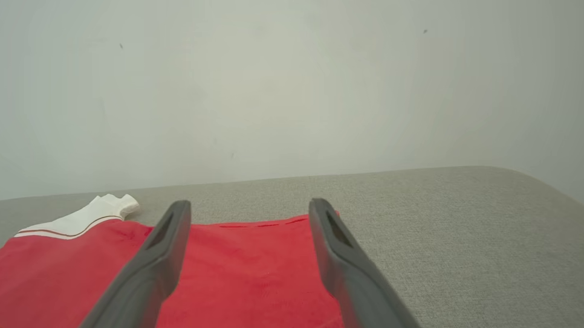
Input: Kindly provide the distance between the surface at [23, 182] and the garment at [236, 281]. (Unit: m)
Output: I get 0.748 metres.
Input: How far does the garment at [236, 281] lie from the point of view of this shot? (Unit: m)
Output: That's 0.258 metres.
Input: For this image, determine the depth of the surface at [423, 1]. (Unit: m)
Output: The camera is 0.556 metres from the surface at [423, 1].
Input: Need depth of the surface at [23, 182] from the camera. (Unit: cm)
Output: Its depth is about 66.5 centimetres.
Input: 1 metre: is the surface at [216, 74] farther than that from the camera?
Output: no
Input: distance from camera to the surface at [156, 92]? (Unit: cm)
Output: Estimated at 60.1 centimetres.
